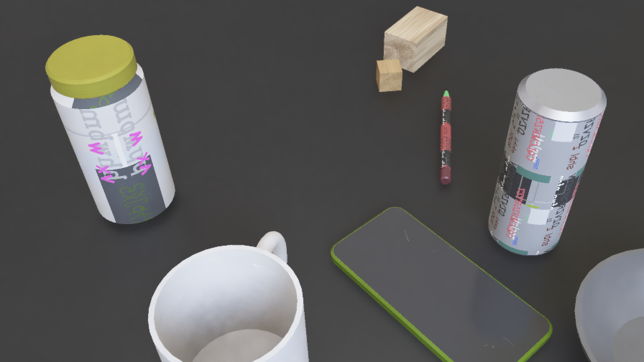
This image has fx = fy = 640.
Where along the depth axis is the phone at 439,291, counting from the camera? 0.441 m
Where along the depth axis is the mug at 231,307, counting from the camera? 0.410 m
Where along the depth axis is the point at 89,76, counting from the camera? 0.412 m
